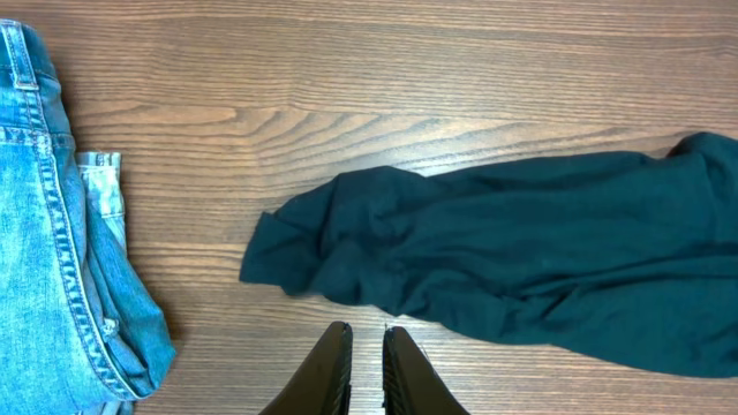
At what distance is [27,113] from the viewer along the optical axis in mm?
264

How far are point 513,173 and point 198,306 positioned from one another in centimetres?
30.3

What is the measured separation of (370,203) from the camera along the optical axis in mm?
318

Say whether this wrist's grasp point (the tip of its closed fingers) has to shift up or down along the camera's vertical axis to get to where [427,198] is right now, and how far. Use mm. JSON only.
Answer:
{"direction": "up", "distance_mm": 42}

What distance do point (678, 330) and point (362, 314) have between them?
0.943 ft

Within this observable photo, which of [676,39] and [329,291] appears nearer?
[329,291]

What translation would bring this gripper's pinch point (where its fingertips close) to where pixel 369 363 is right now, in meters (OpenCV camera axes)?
(0.001, 0.101, 0.229)

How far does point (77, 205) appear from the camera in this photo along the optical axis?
271 mm

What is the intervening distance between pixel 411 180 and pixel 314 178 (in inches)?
3.39

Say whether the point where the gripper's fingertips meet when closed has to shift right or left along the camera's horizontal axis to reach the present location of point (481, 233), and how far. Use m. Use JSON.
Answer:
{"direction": "right", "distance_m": 0.100}

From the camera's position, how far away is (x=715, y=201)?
1.121 ft

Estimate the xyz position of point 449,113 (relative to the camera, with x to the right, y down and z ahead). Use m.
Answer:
(0.074, -0.089, 0.351)

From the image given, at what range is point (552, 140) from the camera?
0.357 m

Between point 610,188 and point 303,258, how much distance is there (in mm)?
286

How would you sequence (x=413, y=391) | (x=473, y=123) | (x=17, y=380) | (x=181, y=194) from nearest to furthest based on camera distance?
(x=413, y=391)
(x=17, y=380)
(x=181, y=194)
(x=473, y=123)

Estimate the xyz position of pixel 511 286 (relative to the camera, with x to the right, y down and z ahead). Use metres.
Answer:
(0.125, 0.069, 0.330)

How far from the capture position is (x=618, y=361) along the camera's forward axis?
337mm

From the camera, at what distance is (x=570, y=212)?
340mm

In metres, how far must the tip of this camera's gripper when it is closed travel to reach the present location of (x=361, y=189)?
0.230

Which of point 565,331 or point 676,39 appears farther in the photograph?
point 676,39

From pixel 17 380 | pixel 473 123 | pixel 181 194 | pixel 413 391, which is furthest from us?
pixel 473 123

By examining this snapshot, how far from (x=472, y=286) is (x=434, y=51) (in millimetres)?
222

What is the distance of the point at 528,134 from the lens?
35.5 centimetres

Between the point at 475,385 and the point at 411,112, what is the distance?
0.253 meters

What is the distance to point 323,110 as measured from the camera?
1.125 feet

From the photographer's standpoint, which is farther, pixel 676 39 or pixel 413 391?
pixel 676 39

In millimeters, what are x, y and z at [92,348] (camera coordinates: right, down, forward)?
(-185, 94, 248)
